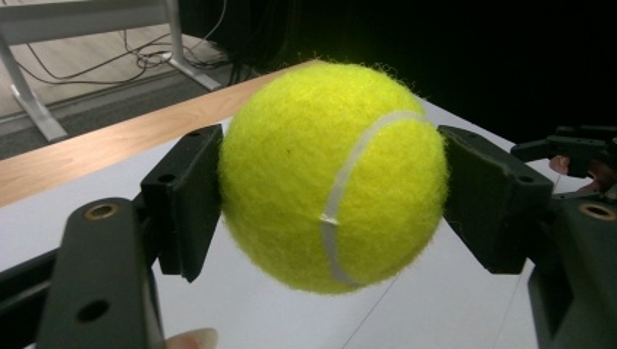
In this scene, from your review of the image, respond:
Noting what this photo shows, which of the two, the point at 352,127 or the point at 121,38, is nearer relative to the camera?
the point at 352,127

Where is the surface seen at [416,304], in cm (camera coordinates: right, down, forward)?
(9.7, 11.5, 27.6)

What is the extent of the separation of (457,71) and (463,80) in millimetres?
37

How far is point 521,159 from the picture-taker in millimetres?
363

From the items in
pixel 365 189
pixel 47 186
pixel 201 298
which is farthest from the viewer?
pixel 47 186

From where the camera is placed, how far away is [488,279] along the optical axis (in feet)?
1.013

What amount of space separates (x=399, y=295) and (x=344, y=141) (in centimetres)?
24.9

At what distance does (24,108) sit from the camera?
1370 mm

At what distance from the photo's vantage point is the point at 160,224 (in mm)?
73

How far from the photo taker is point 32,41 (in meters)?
1.302

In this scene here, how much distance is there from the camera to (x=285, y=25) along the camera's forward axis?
1.546m

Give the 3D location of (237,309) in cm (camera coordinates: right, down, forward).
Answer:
(-5.4, 10.6, 24.7)

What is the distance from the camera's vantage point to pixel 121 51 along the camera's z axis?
199.1 centimetres

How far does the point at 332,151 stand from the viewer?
0.235ft

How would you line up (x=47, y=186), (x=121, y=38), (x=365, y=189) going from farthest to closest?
1. (x=121, y=38)
2. (x=47, y=186)
3. (x=365, y=189)

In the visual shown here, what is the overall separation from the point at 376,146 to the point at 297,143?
1.8 centimetres

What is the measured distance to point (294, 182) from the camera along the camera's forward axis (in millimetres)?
72

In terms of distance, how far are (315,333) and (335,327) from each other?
0.017 m

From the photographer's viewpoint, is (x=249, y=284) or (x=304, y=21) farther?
(x=304, y=21)

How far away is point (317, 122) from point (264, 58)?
1.886 meters

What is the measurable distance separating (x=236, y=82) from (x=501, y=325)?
184.4 cm

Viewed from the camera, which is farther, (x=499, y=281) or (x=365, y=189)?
(x=499, y=281)

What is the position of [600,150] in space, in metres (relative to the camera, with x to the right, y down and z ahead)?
(0.306, -0.025, 0.326)
